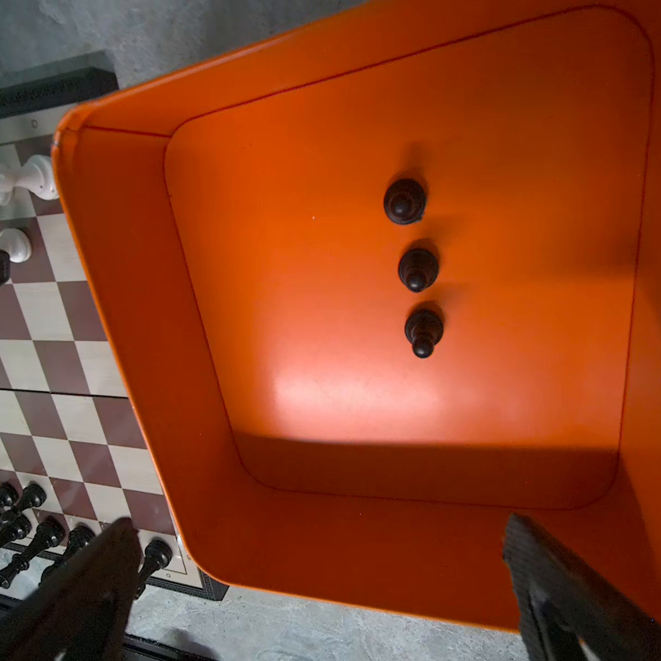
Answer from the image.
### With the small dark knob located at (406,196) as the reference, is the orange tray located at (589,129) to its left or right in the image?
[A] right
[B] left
[A] right

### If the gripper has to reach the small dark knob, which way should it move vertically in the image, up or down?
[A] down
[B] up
[B] up

